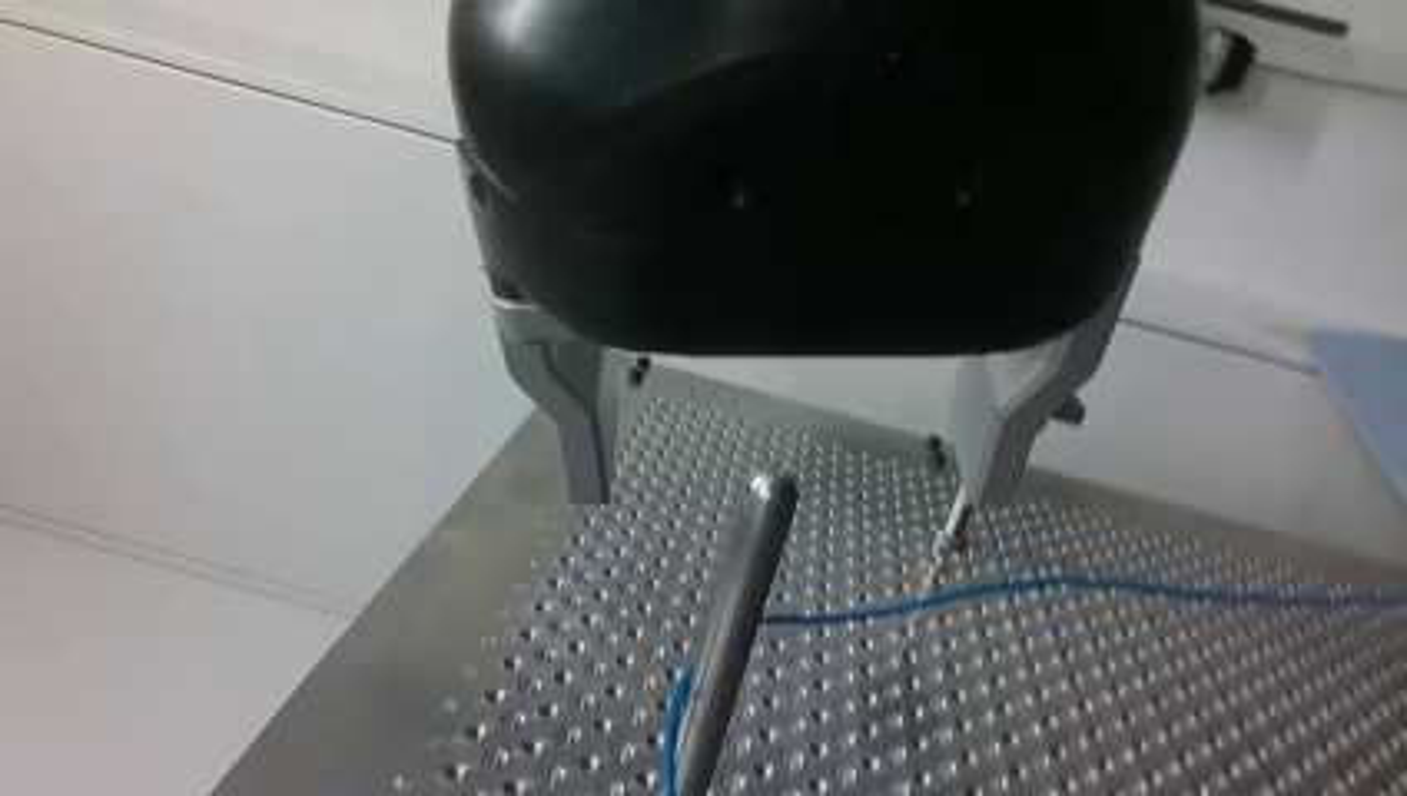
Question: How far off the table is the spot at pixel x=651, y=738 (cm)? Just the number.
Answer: 0.0

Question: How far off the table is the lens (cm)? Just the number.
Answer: 25.0

